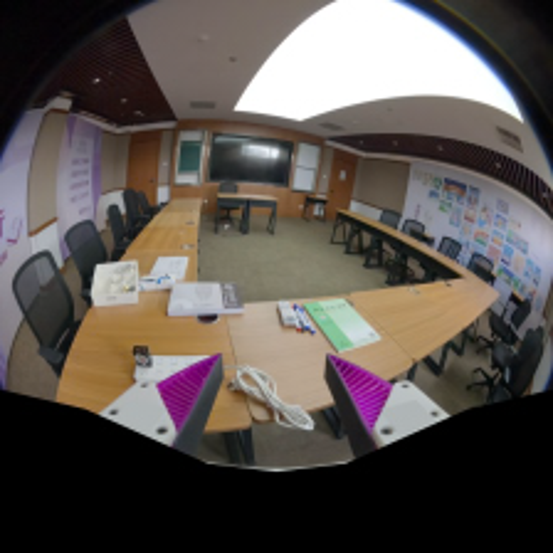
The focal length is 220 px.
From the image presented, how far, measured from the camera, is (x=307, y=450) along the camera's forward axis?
0.90 metres

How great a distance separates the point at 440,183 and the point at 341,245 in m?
3.00

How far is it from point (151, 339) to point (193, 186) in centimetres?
540.8

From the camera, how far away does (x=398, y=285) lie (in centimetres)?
310.2

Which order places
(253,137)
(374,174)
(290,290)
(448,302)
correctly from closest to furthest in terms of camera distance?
1. (448,302)
2. (290,290)
3. (253,137)
4. (374,174)

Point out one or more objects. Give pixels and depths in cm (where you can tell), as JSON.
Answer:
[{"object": "coiled white cable", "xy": [267, 396]}, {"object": "table", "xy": [420, 317], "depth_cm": 89.6}]

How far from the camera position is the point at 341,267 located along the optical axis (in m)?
3.33

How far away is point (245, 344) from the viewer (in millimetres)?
645

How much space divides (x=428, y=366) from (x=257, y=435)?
1651mm

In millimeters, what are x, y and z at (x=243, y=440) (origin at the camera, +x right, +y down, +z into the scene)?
(-157, 771, 777)

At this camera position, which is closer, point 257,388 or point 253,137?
point 257,388

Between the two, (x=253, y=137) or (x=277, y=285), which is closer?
(x=277, y=285)

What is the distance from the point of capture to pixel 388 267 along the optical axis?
3.60m

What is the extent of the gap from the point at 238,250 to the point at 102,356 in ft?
9.79

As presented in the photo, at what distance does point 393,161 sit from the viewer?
4967mm

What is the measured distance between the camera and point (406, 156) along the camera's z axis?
4.43 meters

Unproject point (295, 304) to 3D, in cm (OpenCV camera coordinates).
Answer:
(7.3, 11.7, 85.9)

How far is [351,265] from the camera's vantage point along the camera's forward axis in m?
3.50
